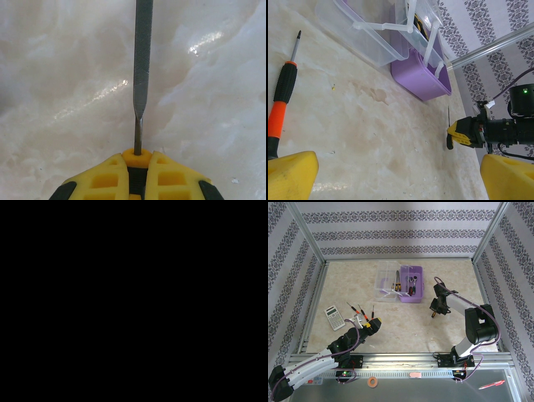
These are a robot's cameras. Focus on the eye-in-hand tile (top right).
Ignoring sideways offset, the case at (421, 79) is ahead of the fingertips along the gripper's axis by 24 centimetres.
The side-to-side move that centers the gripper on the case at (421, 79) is 4 centimetres to the right.
